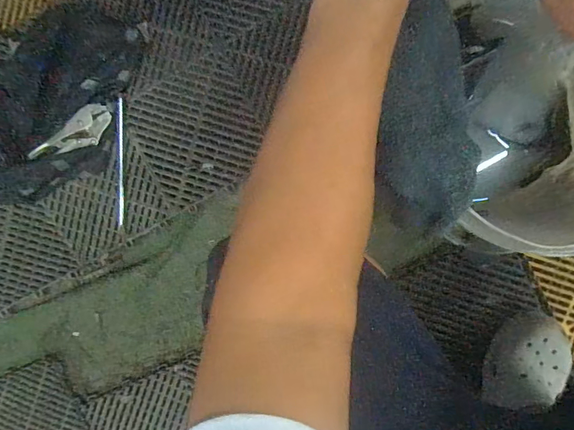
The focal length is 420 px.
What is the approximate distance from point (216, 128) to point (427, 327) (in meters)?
0.477

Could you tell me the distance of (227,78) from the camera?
67.3cm

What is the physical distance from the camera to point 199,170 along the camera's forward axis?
0.684 meters

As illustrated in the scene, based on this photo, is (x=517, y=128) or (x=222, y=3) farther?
(x=222, y=3)

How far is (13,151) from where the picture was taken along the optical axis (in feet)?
2.166

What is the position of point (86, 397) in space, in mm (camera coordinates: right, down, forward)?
(-362, 331, 746)

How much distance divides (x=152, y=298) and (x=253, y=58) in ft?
1.449

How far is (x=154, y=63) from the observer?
67.3 centimetres

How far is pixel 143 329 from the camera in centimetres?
74.1

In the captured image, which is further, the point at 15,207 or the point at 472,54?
the point at 15,207

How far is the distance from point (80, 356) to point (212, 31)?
0.608 m

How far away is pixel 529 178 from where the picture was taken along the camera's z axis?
1.932ft

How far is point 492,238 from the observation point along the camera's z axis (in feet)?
1.236

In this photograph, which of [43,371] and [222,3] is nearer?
[222,3]

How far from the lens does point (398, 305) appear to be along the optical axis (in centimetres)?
68.5

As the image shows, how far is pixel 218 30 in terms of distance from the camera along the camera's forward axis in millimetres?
669

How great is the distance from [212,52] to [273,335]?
0.559 m

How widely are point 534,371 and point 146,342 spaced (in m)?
0.647

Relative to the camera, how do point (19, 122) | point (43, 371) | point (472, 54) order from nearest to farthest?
point (472, 54)
point (19, 122)
point (43, 371)

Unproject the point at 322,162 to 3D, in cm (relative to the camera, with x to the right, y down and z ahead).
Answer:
(2.2, -3.2, 26.0)

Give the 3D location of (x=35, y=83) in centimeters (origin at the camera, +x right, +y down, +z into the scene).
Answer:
(-40.0, -20.8, 67.0)

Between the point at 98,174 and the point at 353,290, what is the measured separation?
0.569 meters

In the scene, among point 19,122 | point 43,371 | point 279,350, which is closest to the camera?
point 279,350
